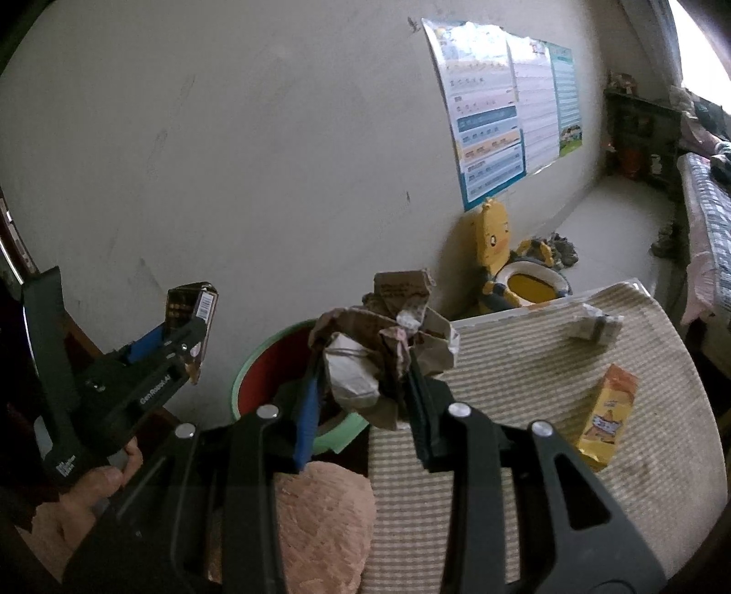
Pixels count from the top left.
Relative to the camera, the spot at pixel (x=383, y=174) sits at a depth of 60.4 cm.
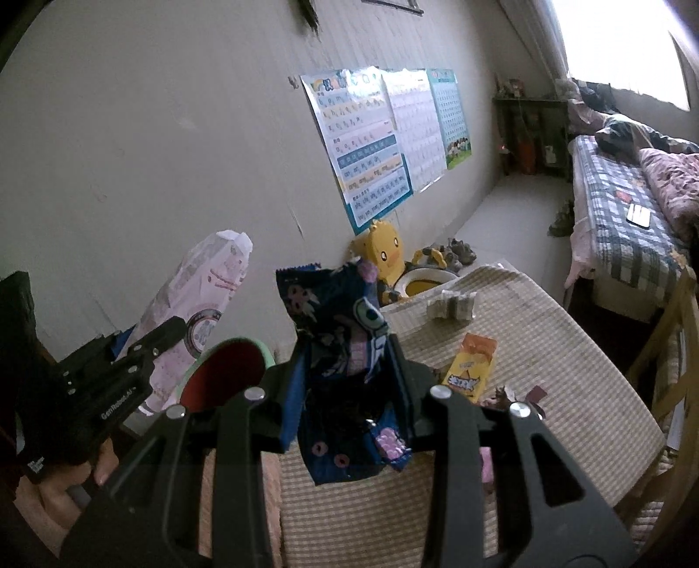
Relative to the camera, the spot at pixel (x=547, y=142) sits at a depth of 169.9 cm.
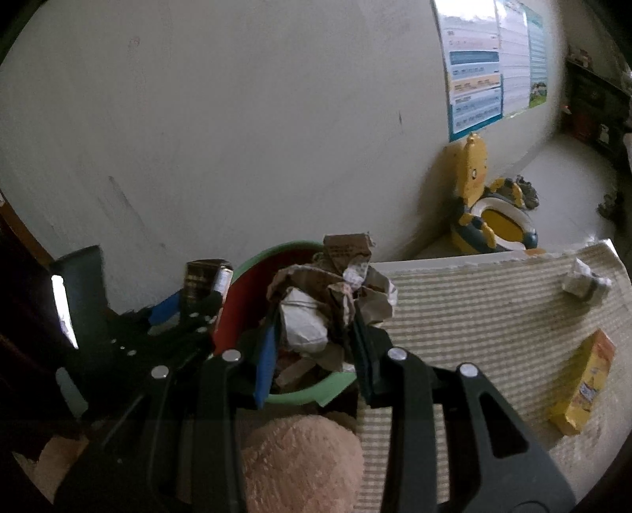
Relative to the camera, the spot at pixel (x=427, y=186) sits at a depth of 67.2 cm.
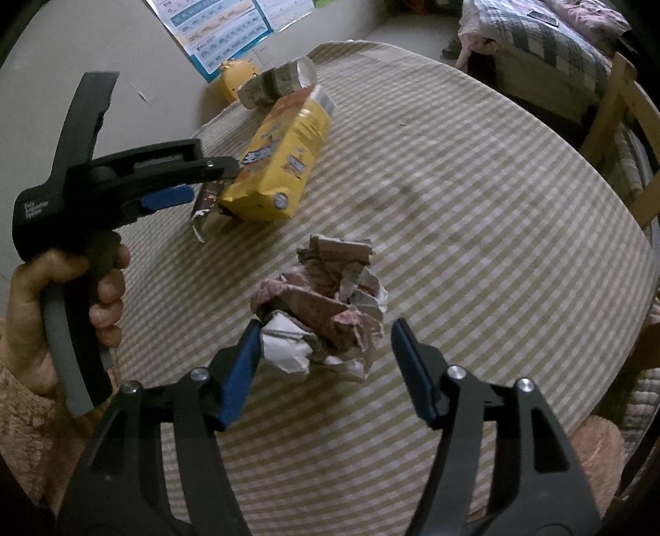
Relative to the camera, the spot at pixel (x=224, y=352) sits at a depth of 8.7 cm.
